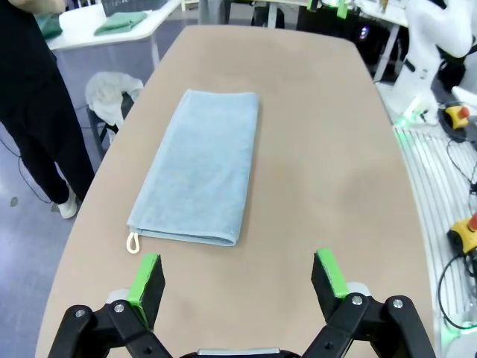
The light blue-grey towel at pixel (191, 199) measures 17.7 cm across.
